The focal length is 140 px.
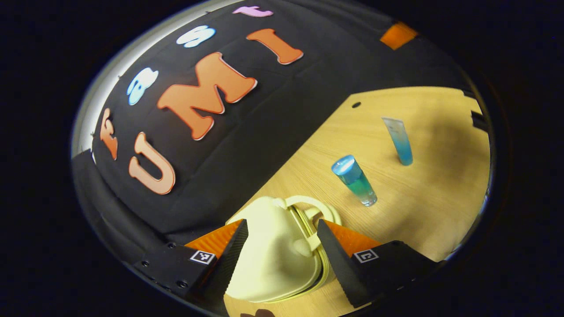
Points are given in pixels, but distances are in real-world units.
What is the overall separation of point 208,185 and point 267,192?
0.290 m

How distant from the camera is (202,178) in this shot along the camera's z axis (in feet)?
1.934

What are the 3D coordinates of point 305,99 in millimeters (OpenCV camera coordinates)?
(113, -331, 590)

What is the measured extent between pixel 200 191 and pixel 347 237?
690 millimetres

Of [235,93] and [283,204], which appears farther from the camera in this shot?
[235,93]

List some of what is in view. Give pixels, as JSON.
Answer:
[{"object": "wooden table", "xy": [432, 211]}, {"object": "small cream suitcase", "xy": [273, 251]}, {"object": "blue tube", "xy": [398, 141]}, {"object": "blue bottle", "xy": [355, 180]}]

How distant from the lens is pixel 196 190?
596 millimetres

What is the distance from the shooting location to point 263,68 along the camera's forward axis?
0.482m

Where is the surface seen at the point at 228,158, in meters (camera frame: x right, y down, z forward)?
(-0.237, -0.021, 0.599)

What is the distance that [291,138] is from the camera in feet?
2.160

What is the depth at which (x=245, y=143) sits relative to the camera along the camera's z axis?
0.602 meters

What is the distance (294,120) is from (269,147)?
0.187 meters

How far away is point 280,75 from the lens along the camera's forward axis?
513 mm

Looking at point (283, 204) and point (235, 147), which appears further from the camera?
point (235, 147)

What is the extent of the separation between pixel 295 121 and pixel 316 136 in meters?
0.142

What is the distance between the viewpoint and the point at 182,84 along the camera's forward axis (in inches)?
15.74

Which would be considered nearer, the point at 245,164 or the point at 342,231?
the point at 342,231

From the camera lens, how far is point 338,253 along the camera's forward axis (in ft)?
0.241
